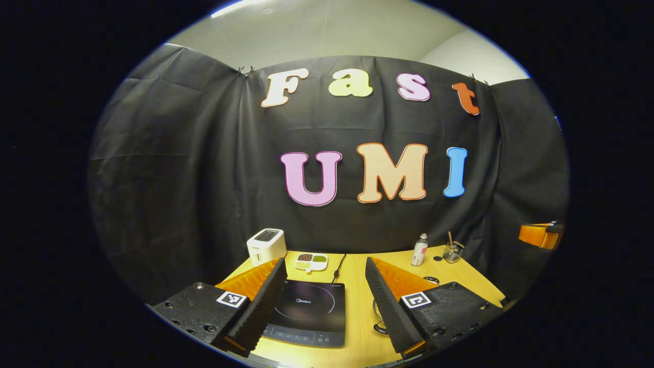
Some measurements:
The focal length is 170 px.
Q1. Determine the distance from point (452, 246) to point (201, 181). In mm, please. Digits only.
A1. 1290

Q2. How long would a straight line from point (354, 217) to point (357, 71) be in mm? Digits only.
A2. 942

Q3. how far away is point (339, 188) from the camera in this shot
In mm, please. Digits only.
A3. 788

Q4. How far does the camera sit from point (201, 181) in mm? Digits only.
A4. 620

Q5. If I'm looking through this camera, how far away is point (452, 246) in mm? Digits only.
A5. 581

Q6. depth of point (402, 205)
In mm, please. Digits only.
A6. 762

